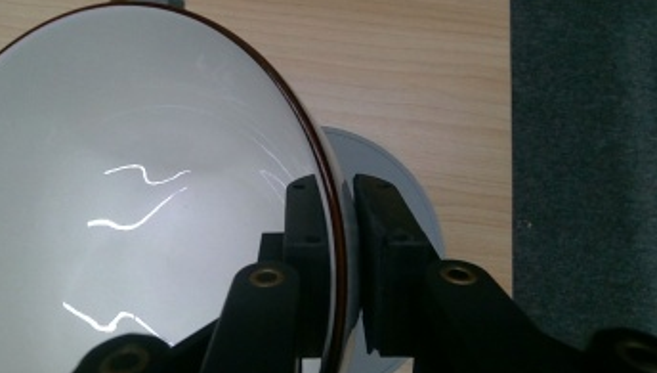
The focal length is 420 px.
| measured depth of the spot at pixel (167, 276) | 16.6 cm |
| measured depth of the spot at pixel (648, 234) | 110.2 cm |
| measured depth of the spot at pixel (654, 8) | 123.2 cm |
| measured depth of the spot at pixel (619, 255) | 108.4 cm |
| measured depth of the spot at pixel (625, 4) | 122.4 cm |
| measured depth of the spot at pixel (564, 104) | 114.5 cm |
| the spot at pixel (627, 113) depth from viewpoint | 116.1 cm |
